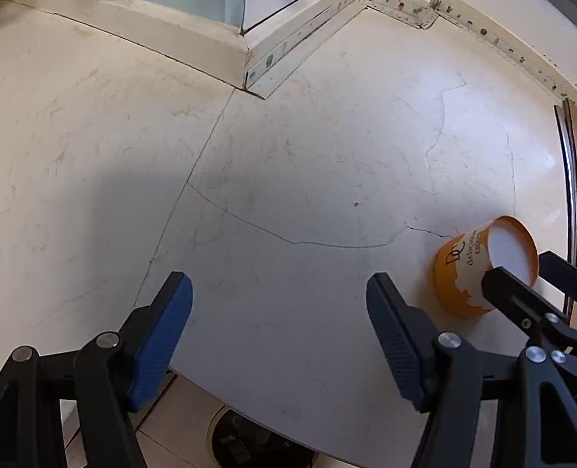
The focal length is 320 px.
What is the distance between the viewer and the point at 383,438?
0.15 m

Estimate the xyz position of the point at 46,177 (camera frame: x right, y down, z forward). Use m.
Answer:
(-0.167, -0.033, 0.170)

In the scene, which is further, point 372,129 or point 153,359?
point 372,129

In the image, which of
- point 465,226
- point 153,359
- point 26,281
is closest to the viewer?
point 153,359

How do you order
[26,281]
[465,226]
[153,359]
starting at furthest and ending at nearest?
1. [465,226]
2. [26,281]
3. [153,359]

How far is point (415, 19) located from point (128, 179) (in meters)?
0.37

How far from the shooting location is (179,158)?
190mm

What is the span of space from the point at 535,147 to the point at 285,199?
286mm

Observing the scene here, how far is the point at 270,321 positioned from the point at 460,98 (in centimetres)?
26.9

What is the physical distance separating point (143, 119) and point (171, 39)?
76 millimetres

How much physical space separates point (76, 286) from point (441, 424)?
183 mm

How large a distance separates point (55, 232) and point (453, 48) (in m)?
0.43

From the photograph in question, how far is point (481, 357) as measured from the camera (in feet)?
0.22

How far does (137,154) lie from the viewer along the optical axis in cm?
18.6

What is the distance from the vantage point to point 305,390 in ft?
0.51

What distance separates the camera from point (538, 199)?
0.755 ft

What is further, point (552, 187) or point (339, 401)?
point (552, 187)

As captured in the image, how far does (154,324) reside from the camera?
9.3cm

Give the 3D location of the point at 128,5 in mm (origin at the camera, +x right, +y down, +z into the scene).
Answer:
(-141, -194, 197)

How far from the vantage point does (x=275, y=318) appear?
0.544ft

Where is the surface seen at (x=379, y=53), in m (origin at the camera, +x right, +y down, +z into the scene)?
(0.091, -0.173, 0.262)

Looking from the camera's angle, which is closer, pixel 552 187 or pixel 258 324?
pixel 258 324

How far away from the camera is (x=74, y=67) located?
8.13 inches
